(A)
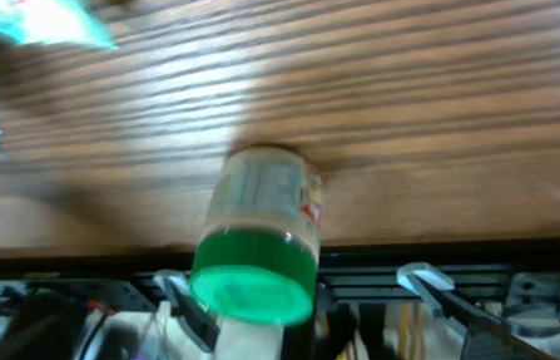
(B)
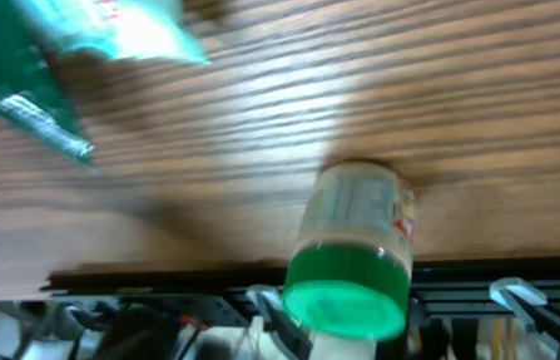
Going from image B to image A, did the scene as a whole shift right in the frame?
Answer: no
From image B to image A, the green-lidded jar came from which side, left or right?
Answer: right
